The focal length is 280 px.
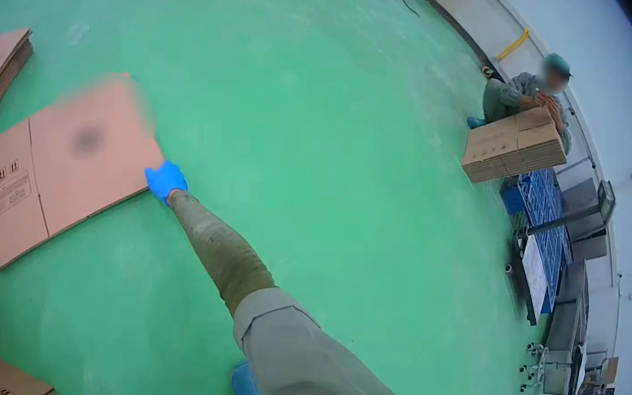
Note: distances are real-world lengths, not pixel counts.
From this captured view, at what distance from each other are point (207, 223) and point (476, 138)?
1.524 metres

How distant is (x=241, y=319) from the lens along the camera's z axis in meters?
0.291

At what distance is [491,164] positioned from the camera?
1.208 metres

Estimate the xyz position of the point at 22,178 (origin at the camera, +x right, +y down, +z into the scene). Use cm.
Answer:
(-73.5, -8.6, 39.6)

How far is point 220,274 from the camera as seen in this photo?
1.225 ft

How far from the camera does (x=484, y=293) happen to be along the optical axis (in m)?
1.101

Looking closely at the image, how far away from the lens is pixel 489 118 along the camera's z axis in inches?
59.26

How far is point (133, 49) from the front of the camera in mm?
869

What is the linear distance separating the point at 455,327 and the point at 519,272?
82.9cm

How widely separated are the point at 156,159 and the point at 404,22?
215.9 cm

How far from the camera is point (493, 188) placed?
152.3 centimetres

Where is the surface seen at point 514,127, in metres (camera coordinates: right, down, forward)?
(1.164, -0.437, 1.243)

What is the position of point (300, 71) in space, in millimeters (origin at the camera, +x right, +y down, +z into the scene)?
(-53, -619, 1249)

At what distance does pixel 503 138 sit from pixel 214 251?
4.945 ft

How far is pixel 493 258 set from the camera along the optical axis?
1.226 m

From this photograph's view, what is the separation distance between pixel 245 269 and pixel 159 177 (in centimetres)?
33.3

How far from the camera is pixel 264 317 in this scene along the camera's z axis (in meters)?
0.281

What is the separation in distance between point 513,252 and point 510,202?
369 millimetres
